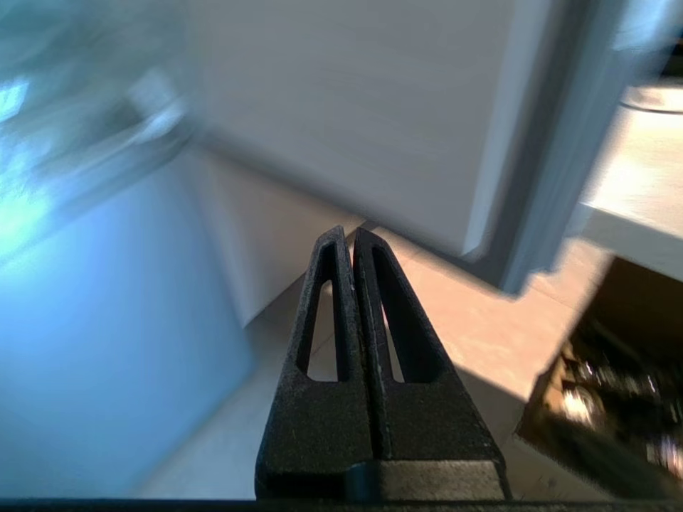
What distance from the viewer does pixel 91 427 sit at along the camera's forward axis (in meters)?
0.806

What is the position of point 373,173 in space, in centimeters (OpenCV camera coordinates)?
(2.6, -7.1, 40.1)

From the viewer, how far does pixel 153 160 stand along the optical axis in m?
0.693

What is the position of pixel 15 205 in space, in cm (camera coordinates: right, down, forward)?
(-41.5, -6.5, 55.8)

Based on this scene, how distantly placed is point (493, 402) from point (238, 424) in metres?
0.641

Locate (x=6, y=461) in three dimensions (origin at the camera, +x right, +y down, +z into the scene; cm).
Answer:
(-52.9, 32.4, 69.0)

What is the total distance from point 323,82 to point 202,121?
0.649 ft

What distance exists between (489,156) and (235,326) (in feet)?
2.730

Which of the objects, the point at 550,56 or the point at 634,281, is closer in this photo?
the point at 550,56

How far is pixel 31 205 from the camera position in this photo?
1.881 ft

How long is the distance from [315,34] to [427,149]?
118 millimetres

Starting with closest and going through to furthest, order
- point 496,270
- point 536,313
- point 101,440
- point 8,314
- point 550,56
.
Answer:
point 550,56, point 496,270, point 8,314, point 101,440, point 536,313

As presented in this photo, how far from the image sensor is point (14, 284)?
1.944 feet

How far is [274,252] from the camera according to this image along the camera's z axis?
1.154 m

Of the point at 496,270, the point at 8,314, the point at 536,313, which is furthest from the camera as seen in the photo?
the point at 536,313

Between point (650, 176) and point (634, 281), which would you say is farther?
point (634, 281)

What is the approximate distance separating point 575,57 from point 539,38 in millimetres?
22

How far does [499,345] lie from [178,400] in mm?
838

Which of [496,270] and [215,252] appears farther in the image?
[215,252]

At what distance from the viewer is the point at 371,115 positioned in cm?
35.9

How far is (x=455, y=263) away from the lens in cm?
41.0

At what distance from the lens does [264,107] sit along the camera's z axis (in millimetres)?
427

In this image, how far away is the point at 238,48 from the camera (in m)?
0.398
